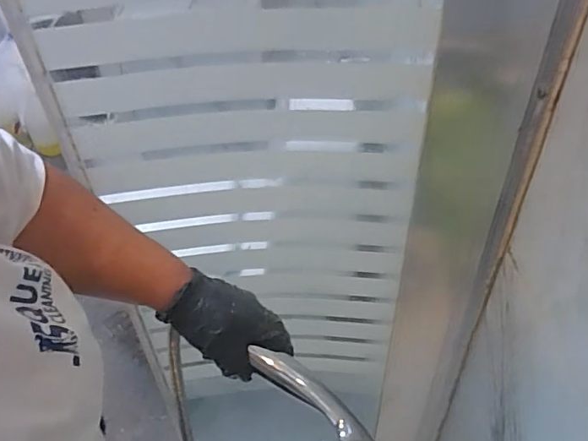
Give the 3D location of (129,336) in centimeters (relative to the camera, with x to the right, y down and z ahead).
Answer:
(-47.1, 33.4, 145.6)

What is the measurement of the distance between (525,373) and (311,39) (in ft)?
1.061

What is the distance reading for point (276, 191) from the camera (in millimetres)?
485

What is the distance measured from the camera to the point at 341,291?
56.9 cm

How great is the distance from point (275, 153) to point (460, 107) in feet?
1.319

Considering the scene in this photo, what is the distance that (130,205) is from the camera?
477 millimetres

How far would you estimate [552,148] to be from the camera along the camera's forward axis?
1.241 ft

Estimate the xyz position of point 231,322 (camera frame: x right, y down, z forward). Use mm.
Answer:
(-55, 89, 446)

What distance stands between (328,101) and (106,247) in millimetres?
209

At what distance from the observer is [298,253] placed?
0.536 meters

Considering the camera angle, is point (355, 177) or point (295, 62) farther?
point (355, 177)

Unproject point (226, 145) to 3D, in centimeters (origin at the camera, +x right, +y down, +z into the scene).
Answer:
(-5.9, -6.3, 45.2)

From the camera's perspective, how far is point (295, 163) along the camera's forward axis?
1.524ft

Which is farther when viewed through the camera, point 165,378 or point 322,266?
point 165,378

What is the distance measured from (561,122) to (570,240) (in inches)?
3.24

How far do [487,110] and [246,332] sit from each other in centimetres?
47.9

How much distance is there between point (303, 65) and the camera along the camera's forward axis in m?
0.406

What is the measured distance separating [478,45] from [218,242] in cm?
48.5

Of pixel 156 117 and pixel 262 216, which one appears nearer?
pixel 156 117

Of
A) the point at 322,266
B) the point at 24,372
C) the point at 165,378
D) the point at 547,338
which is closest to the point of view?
the point at 24,372

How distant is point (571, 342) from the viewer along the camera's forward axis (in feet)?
1.209

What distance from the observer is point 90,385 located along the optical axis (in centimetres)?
30.7

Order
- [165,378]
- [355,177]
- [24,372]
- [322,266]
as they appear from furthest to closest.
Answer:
[165,378] > [322,266] > [355,177] > [24,372]
